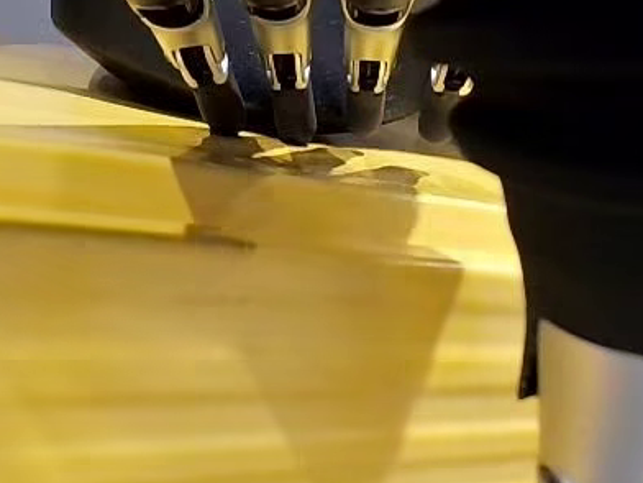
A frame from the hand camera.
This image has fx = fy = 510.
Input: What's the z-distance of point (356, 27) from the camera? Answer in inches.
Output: 6.0 inches
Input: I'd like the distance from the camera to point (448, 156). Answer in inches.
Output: 8.3 inches
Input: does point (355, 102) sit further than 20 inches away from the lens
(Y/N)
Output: N
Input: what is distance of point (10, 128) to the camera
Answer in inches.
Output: 3.5 inches
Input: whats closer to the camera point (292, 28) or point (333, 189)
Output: point (333, 189)
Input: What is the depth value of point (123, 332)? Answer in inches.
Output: 4.0 inches
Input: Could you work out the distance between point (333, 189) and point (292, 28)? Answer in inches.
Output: 2.8 inches
